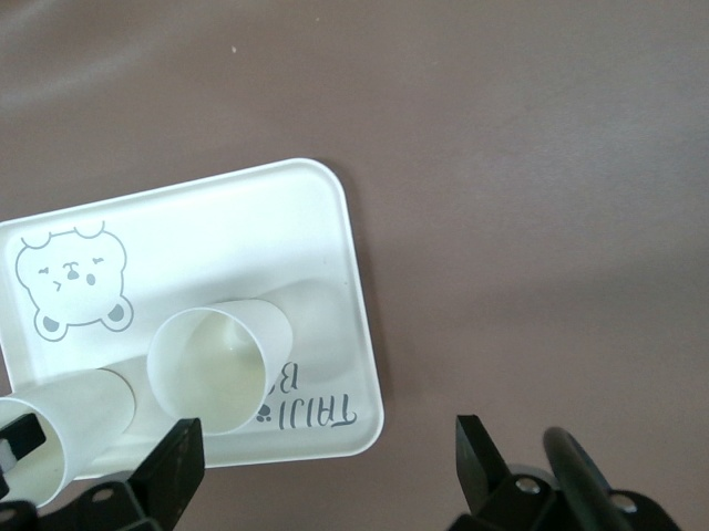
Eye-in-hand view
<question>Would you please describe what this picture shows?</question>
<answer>Two white cups lie on their sides on a white tray with a bear drawing and some lettering, on a plain brown surface, with black gripper parts at the bottom edge.</answer>
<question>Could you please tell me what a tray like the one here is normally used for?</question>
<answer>It is normally used for carrying or serving food, drinks and other small items.</answer>
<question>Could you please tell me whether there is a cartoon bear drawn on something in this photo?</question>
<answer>Yes, there is a cartoon bear drawn on it.</answer>
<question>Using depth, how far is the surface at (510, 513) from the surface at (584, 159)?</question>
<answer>approx. 25.7 cm</answer>
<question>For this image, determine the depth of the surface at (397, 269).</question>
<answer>approx. 31.1 cm</answer>
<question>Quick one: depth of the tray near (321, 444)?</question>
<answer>approx. 32.9 cm</answer>
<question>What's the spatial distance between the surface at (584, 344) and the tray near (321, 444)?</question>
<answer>approx. 20.5 cm</answer>
